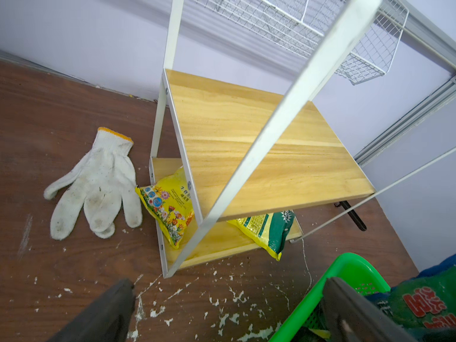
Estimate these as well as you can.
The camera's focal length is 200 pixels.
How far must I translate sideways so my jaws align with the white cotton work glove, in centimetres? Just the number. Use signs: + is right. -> -21.2
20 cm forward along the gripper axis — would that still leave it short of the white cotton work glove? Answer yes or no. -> Yes
